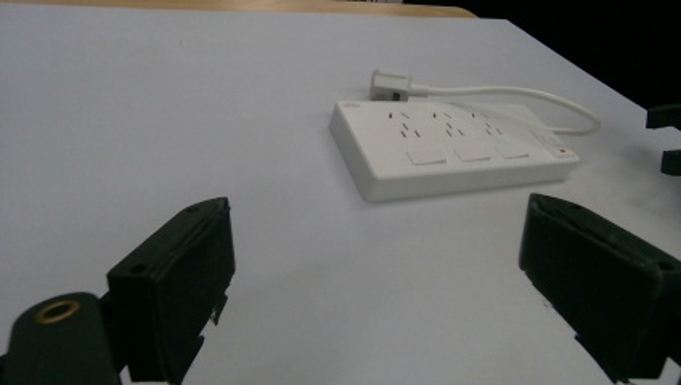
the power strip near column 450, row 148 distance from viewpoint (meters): 0.271
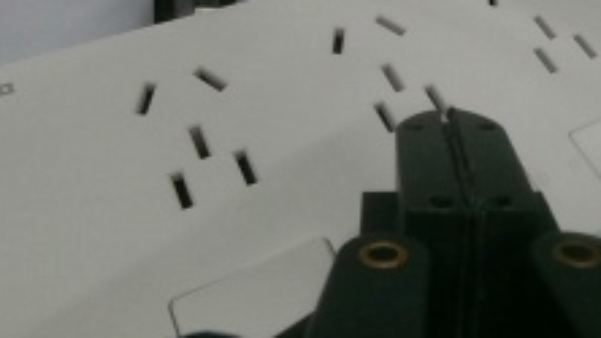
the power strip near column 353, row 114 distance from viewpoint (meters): 0.125
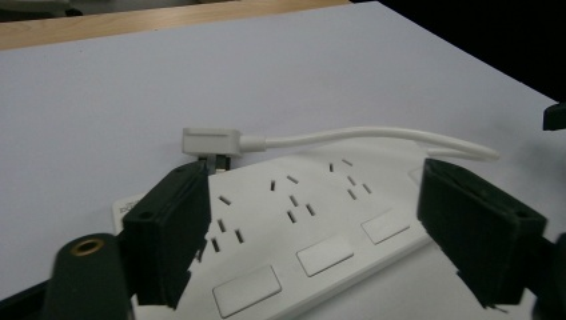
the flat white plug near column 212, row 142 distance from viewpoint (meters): 0.178
